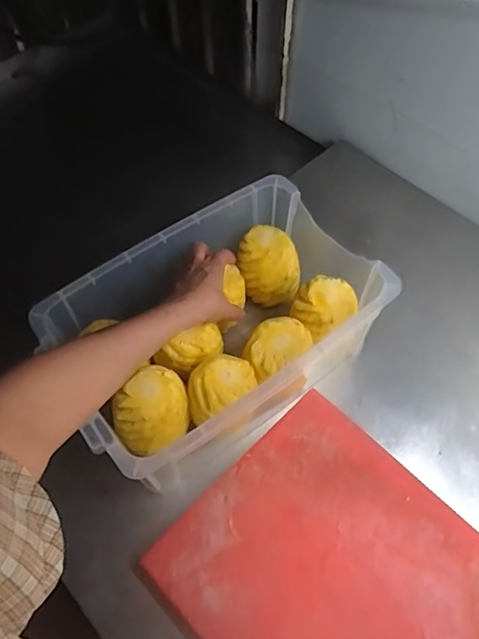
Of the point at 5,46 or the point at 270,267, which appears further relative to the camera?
the point at 5,46

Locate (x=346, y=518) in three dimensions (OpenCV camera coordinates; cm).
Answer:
(12.4, 23.1, 58.5)

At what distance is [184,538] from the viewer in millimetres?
581

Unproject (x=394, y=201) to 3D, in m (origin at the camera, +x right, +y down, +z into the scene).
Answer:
(0.262, -0.200, 0.852)

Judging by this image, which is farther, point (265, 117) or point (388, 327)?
point (265, 117)

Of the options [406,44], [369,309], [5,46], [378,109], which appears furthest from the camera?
[5,46]

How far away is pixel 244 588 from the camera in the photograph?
552 mm

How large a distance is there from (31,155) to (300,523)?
3.610ft

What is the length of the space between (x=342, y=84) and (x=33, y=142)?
778mm

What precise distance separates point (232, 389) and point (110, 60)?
3.172ft

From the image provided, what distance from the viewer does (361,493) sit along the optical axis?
0.60m

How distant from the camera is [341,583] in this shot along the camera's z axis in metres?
0.55

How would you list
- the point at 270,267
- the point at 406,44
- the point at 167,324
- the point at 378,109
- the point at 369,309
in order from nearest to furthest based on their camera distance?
the point at 167,324
the point at 369,309
the point at 270,267
the point at 406,44
the point at 378,109

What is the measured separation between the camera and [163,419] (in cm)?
56.1

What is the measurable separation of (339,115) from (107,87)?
608mm

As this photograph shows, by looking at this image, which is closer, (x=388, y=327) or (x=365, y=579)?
(x=365, y=579)

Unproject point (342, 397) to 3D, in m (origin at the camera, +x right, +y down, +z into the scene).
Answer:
(0.139, 0.105, 0.682)

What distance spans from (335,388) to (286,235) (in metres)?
0.22

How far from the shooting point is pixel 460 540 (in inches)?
22.41

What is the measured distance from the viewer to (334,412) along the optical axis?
2.112 feet

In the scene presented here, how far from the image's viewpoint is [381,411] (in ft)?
2.20

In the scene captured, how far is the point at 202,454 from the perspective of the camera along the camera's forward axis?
0.64 metres

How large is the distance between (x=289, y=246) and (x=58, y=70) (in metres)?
0.84
